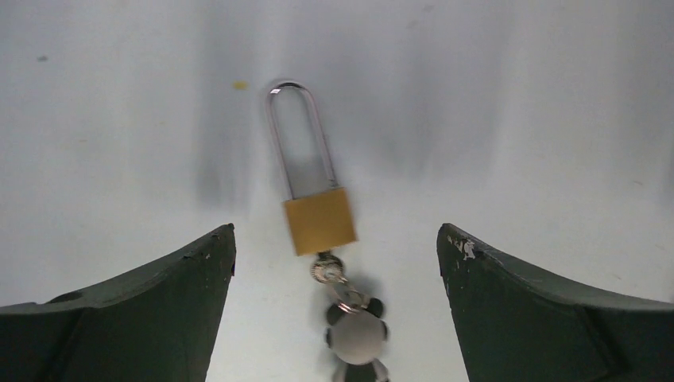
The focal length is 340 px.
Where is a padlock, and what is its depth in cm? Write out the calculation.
Location: (319, 216)
Endpoints: (287, 80), (327, 251)
Size in pixels = √((327 − 287)² + (251 − 80)²) = 176 px
Actual size ≈ 8.2 cm
Depth = focal length × actual size ÷ size in pixels = 340 × 8.2 ÷ 176 = 15.8 cm
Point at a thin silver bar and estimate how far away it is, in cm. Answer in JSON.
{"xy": [284, 83], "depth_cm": 16.1}
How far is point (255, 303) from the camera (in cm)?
17.2
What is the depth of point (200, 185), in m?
0.163
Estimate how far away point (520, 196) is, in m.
0.180
